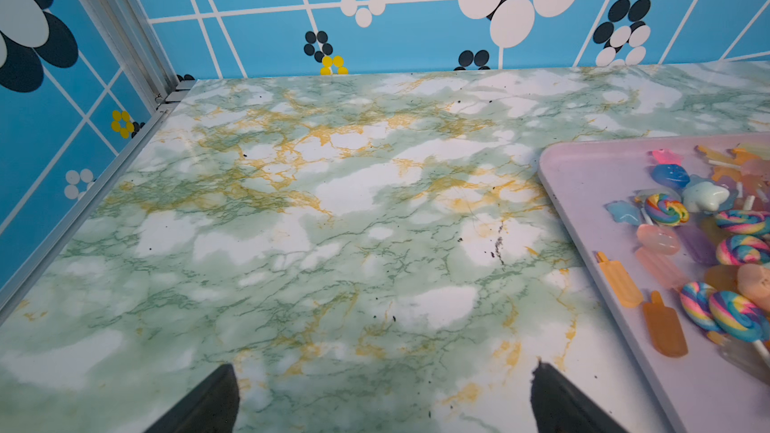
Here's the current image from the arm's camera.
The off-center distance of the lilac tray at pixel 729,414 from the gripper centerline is 7 in right.
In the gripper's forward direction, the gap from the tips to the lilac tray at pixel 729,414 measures 1 in.
